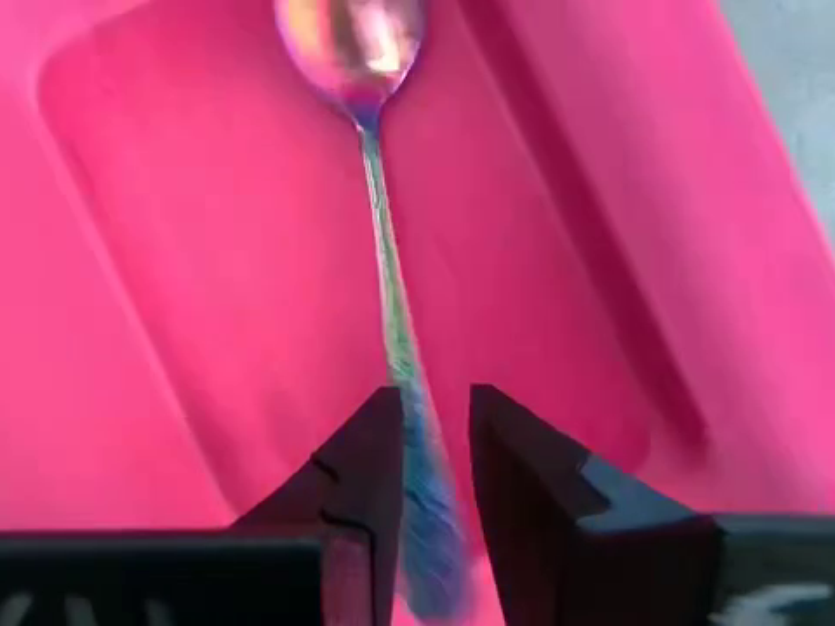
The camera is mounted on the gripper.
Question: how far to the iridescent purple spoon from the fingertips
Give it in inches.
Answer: 3.4 in

